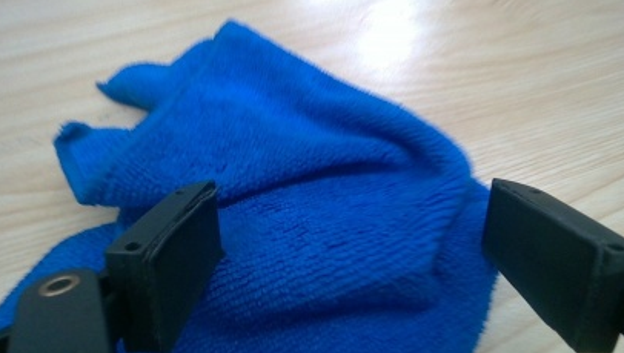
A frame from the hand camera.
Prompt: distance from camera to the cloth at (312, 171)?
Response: Approx. 12.9 cm

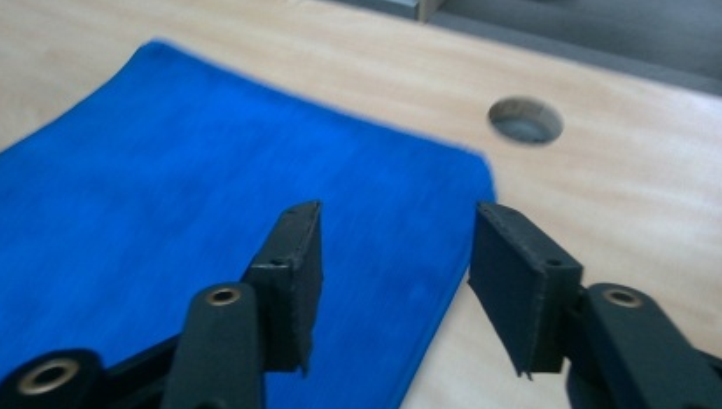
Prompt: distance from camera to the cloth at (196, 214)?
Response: Approx. 21.9 cm

